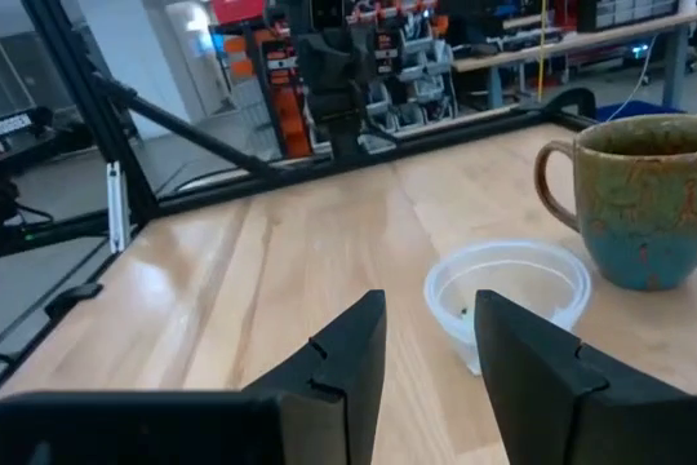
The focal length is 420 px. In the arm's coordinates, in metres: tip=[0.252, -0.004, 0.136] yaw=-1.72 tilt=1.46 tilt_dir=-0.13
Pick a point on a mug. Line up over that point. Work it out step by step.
Mug: pixel (657, 163)
Spot straight below the gripper: below the image
Offset right in the image: about 0.146 m
Offset up in the image: about 0.152 m
Image right, in the arm's axes = (cos(yaw), sin(yaw)) = (cos(-1.72), sin(-1.72)) = (-0.149, -0.989)
Image up, in the arm's axes = (-sin(yaw), cos(yaw)) = (0.989, -0.149)
Move = offset right * image right + offset up * image up = 0.146 * (-0.149, -0.989) + 0.152 * (0.989, -0.149) = (0.129, -0.167) m
Target = tip + move = (0.252, -0.004) + (0.129, -0.167) = (0.381, -0.171) m
Distance to move = sqrt(0.129^2 + (-0.167)^2) = 0.211 m
Lined up before moving (within 0.02 m)? 0.211 >= 0.02, so no
